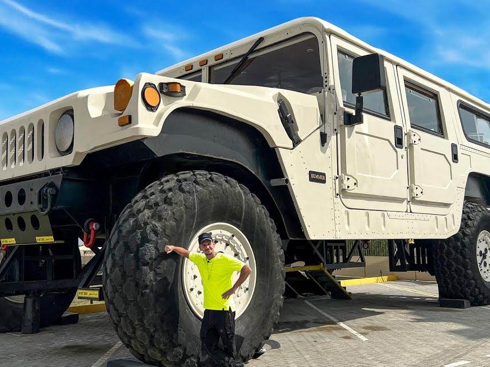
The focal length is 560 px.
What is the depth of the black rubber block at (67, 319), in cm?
719.5
